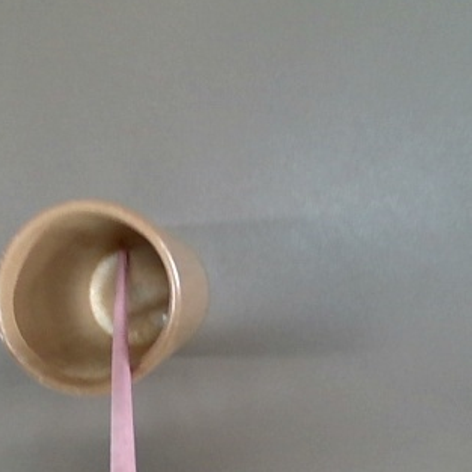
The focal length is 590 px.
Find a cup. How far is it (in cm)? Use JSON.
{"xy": [53, 287], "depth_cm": 31.5}
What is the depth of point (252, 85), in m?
0.35
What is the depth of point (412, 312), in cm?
35.1
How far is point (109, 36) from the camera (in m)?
0.36
